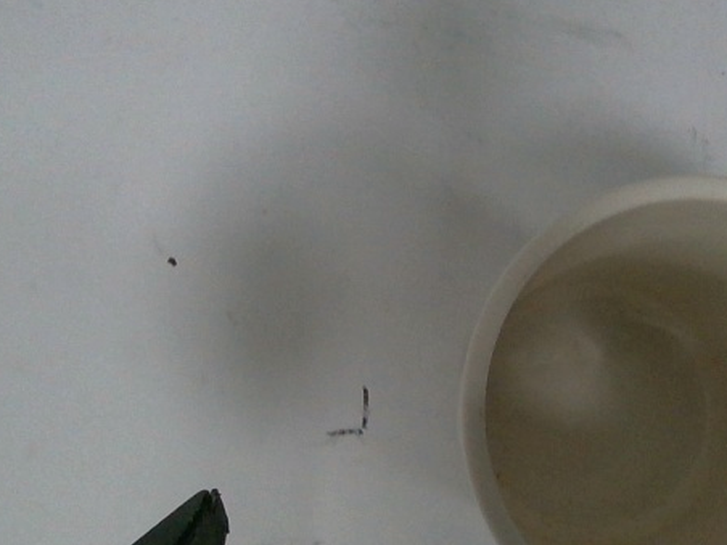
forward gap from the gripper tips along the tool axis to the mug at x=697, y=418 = 3.4 inches
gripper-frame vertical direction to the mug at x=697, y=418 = down
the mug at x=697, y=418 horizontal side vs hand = right
